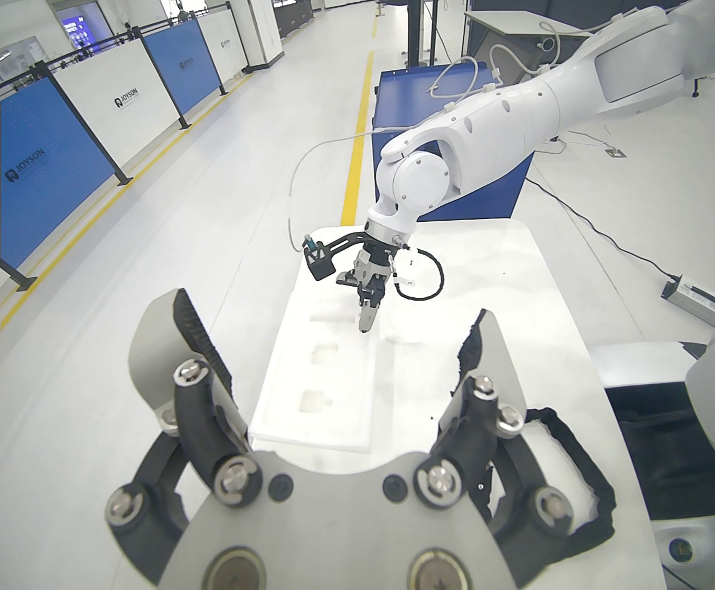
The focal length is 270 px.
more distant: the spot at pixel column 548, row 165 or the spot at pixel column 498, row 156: The spot at pixel column 548, row 165
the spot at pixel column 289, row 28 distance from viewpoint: 5415 mm
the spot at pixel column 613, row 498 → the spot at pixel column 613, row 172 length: 2398 mm
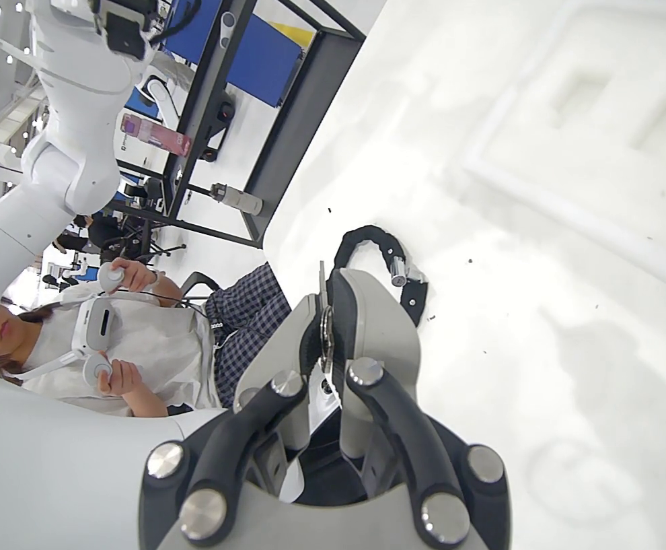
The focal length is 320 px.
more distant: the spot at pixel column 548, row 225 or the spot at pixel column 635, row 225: The spot at pixel column 548, row 225
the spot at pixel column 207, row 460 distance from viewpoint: 64 mm
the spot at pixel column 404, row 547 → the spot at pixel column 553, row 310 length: 325 mm
